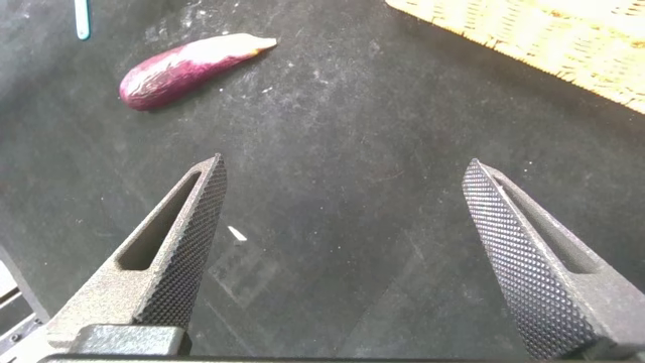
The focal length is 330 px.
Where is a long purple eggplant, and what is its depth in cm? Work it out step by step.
Location: (155, 84)
Edges: (122, 99), (250, 35)
Apparent size = √((250 − 122)² + (99 − 35)²) = 143 px
Real size ≈ 15.1 cm
Distance = focal length × real size / apparent size = 330 × 15.1 / 143 = 34.8 cm
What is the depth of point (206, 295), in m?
0.29
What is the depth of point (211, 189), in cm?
12.3
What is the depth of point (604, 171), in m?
0.24
